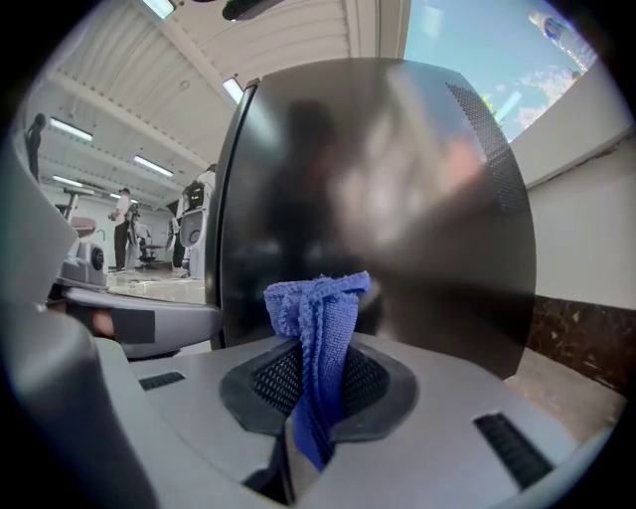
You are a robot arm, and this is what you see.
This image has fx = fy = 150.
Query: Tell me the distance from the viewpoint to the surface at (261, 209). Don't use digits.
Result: thirteen centimetres
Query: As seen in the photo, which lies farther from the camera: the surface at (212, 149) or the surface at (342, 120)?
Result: the surface at (212, 149)
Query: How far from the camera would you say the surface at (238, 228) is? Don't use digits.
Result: thirteen centimetres
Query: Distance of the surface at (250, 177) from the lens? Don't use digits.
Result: thirteen centimetres
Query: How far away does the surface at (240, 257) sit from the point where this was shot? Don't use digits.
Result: thirteen centimetres
